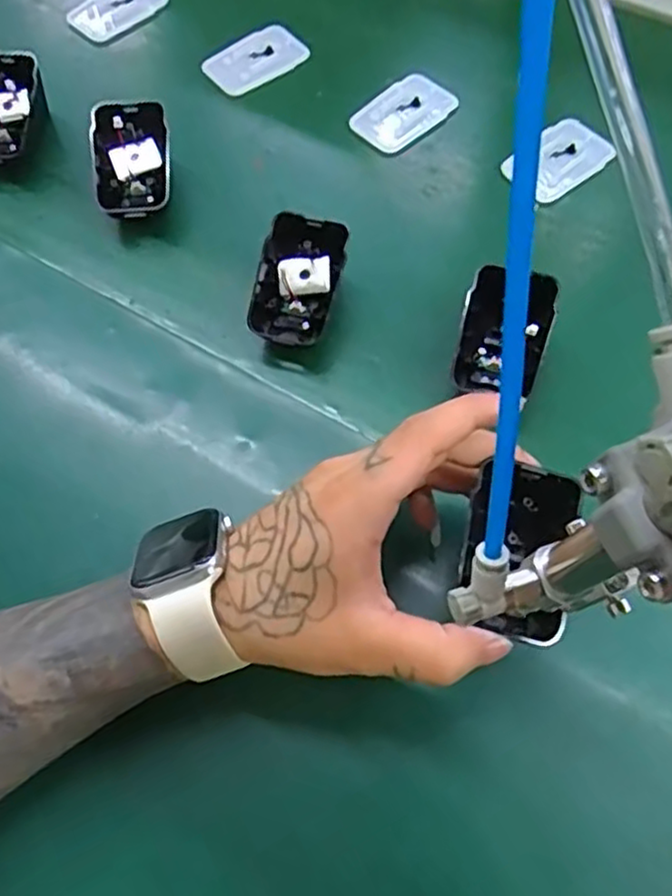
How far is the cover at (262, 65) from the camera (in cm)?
49.9
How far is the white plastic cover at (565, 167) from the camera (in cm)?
45.5
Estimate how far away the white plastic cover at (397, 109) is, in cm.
47.4
